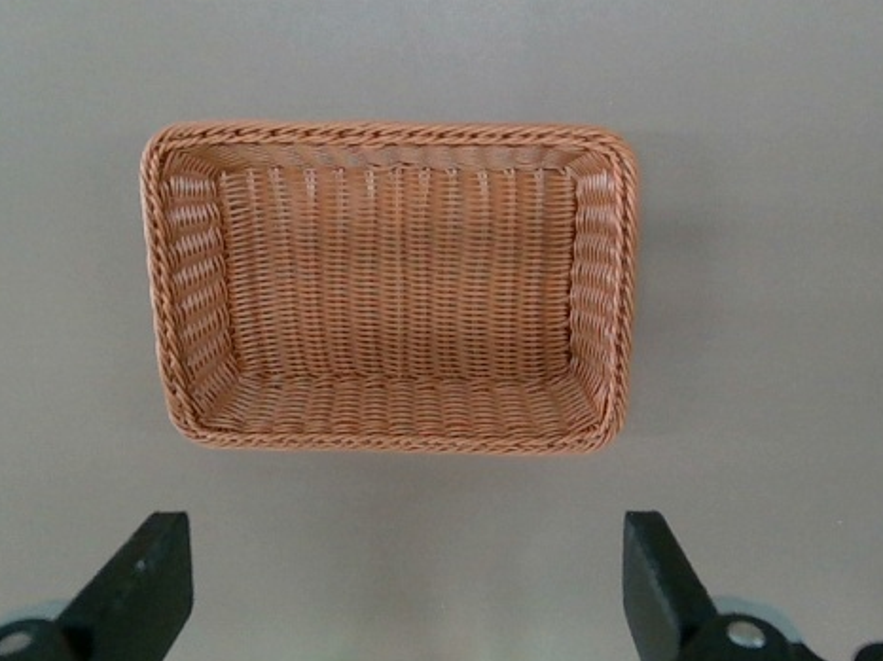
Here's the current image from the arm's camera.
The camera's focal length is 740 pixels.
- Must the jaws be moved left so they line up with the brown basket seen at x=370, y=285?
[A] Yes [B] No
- A
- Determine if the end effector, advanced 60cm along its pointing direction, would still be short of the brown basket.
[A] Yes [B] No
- B
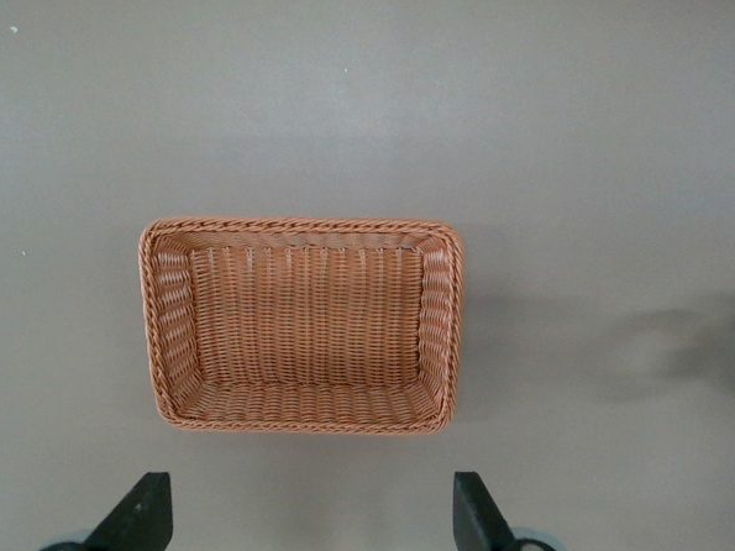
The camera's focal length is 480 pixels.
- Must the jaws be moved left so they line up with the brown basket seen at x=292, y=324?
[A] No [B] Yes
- B
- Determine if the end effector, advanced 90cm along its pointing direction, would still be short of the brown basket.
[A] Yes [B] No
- B
